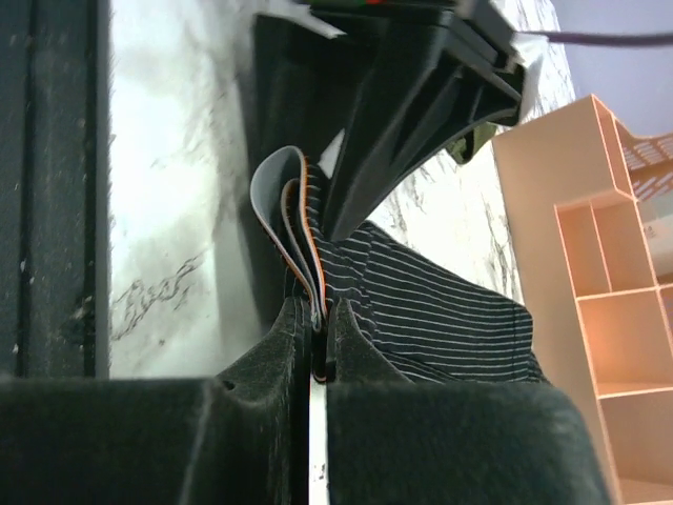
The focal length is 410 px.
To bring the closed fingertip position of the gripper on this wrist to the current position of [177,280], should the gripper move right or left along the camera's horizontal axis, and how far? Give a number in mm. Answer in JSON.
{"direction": "left", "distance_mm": 56}

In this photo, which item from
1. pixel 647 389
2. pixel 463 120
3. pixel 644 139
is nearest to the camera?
pixel 463 120

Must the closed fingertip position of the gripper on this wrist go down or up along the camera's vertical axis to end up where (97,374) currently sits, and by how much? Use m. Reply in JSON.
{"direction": "down", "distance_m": 0.020}

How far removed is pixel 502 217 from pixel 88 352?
33.9 cm

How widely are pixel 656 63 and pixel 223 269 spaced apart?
759mm

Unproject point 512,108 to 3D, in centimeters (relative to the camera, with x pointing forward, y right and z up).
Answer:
(19.9, 8.4, 7.1)

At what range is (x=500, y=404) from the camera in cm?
3.1

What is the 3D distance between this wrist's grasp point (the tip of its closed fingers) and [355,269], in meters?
0.06

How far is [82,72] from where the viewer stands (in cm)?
15.1

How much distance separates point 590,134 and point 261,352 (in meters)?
0.35

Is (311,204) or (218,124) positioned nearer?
(311,204)

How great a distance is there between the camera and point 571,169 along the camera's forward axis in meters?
0.34

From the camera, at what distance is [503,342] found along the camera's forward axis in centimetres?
28.4

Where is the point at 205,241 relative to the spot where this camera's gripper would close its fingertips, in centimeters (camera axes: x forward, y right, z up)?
(1.9, -4.9, 2.5)

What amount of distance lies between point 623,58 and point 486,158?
1.573ft

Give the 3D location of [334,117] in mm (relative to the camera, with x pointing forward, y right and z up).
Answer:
(192, -2, 64)

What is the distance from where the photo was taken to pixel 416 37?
0.436 ft

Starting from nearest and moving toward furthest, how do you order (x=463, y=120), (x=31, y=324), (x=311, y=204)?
(x=31, y=324) → (x=311, y=204) → (x=463, y=120)

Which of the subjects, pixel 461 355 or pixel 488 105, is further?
pixel 461 355

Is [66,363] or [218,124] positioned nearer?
[66,363]

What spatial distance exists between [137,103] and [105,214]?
1.89 inches

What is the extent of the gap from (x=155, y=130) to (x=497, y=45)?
14.4 centimetres

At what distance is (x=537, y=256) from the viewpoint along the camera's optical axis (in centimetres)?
36.0

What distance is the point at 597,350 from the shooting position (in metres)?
0.37

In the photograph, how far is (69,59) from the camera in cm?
15.0

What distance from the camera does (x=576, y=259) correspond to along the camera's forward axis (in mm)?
364

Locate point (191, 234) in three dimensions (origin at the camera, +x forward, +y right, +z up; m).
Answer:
(0.165, -0.059, 0.009)
